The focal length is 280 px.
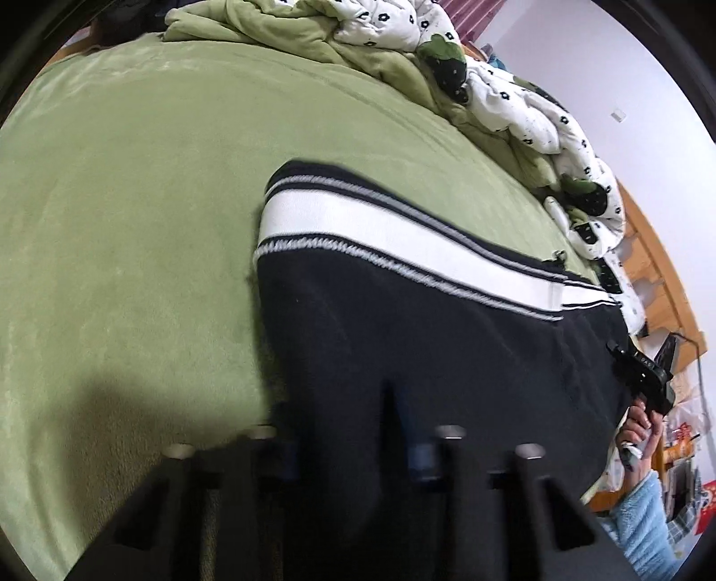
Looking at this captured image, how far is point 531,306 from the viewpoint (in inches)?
7.96

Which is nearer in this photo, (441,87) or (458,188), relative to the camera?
(458,188)

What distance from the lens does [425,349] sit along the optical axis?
0.134 m

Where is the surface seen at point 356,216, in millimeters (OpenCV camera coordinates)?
(2, -47, 132)

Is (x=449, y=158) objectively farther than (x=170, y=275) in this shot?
Yes

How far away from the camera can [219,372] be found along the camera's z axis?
0.102 meters

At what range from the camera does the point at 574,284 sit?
1.099 ft

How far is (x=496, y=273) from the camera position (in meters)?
0.189

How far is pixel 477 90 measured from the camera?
0.463 metres

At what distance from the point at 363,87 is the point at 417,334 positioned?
51.1cm

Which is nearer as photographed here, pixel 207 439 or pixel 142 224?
pixel 207 439

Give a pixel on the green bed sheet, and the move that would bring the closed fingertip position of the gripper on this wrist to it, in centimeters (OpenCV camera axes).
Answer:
(134, 224), offset (-11.7, -8.1, -2.2)

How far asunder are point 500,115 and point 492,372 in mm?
649

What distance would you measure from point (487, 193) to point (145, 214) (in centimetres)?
44.5

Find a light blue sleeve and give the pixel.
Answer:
(645,523)

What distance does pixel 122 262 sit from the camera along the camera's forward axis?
0.321 ft

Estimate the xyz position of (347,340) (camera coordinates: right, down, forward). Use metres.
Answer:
(-0.002, 0.012, 0.110)

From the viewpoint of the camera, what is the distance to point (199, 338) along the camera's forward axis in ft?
0.339

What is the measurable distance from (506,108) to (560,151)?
23.5 centimetres
